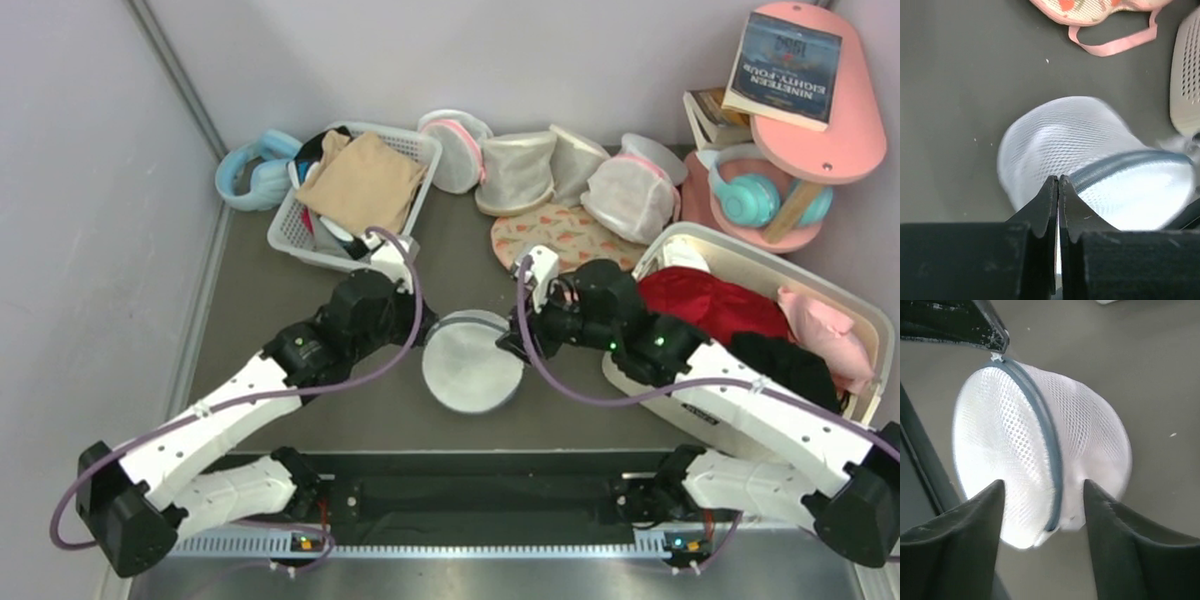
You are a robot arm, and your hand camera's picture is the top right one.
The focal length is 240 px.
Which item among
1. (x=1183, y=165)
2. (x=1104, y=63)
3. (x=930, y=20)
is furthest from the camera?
(x=1104, y=63)

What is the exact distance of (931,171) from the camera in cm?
29.5

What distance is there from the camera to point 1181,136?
1.395ft

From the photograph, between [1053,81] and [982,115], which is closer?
[982,115]

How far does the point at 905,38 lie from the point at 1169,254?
36.5cm

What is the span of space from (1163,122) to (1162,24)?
0.611ft

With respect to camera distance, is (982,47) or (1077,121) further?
(982,47)

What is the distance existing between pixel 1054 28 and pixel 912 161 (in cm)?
27.1

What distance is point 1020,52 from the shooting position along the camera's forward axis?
1.142 feet

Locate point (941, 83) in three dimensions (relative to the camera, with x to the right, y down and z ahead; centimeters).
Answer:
(-13.6, -8.3, 31.0)

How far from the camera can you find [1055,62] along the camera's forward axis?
36.4 cm

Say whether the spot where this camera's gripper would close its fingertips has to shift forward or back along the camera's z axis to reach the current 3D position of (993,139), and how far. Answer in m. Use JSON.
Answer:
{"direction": "forward", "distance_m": 0.174}

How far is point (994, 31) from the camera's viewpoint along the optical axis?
34.0 centimetres

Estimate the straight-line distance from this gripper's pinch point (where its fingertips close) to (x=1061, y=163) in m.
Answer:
0.026

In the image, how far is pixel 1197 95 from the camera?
1.186 feet

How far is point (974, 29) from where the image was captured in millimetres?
331

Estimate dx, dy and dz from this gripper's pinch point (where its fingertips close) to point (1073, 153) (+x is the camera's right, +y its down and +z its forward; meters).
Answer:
(0.012, -0.017, 0.025)

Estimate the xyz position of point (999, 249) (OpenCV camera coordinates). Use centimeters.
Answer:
(-0.7, 1.3, 3.3)

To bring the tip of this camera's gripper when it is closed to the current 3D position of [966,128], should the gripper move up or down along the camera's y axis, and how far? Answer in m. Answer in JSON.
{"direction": "up", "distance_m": 0.047}

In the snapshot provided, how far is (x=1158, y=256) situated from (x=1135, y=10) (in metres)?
0.453

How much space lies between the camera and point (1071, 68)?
371 mm

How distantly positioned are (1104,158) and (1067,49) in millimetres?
265

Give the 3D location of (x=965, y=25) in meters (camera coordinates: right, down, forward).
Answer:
(-0.113, -0.167, 0.328)

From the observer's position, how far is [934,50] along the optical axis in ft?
1.021

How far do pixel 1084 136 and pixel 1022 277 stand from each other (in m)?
0.156

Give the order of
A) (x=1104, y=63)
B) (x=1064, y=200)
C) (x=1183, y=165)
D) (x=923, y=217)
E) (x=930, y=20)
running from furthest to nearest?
(x=1104, y=63) → (x=930, y=20) → (x=923, y=217) → (x=1183, y=165) → (x=1064, y=200)

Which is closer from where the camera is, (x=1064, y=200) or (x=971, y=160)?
(x=1064, y=200)
